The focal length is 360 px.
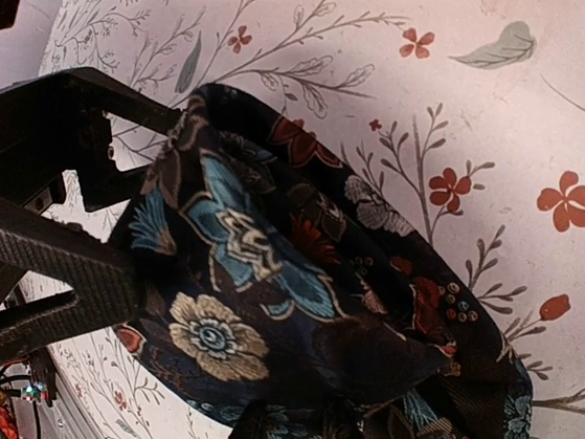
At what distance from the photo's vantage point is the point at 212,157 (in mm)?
74

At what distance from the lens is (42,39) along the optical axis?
41.2cm

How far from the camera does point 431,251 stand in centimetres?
9.9

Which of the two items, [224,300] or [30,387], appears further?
[30,387]

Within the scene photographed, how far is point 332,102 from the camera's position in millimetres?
122

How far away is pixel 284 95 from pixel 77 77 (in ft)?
0.28

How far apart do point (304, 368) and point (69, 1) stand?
498mm

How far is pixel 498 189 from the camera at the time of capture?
0.294 feet

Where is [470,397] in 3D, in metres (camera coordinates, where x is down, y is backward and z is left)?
(0.051, -0.085, -0.051)

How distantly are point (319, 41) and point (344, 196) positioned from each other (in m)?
0.06

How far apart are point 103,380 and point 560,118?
30.3 cm

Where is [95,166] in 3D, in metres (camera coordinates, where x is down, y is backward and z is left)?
(-0.023, -0.135, 0.084)

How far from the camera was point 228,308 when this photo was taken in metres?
0.08

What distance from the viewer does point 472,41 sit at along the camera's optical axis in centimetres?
9.3

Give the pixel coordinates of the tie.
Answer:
(299, 293)

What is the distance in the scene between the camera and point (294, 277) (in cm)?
7.1

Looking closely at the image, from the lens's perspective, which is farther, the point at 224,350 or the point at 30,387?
the point at 30,387

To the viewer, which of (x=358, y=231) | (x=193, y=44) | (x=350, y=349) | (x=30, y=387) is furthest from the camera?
(x=30, y=387)
